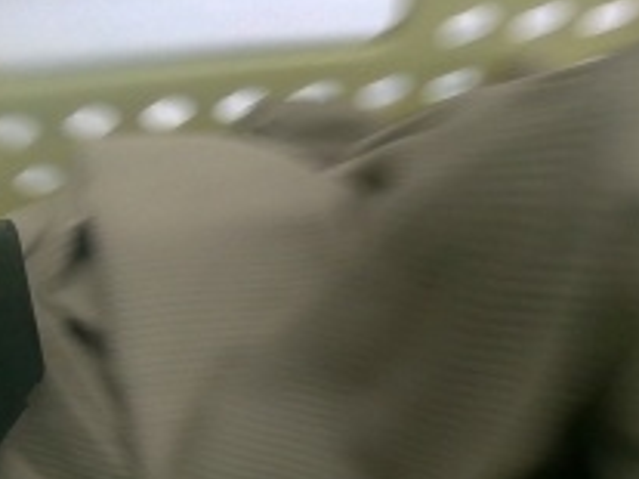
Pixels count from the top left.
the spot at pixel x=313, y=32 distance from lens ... 0.22 metres
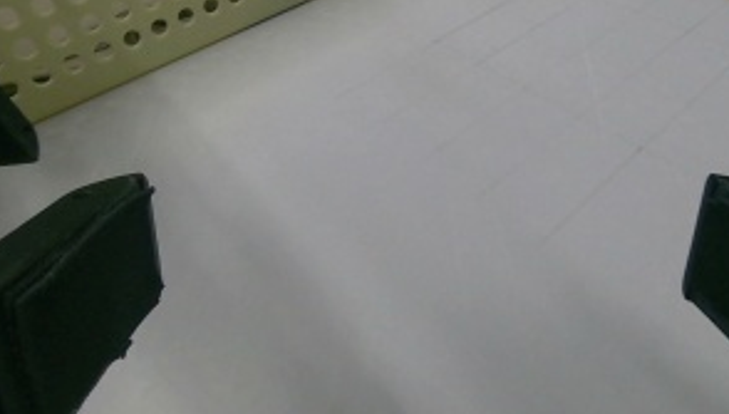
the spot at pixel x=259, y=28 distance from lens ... 0.31 metres
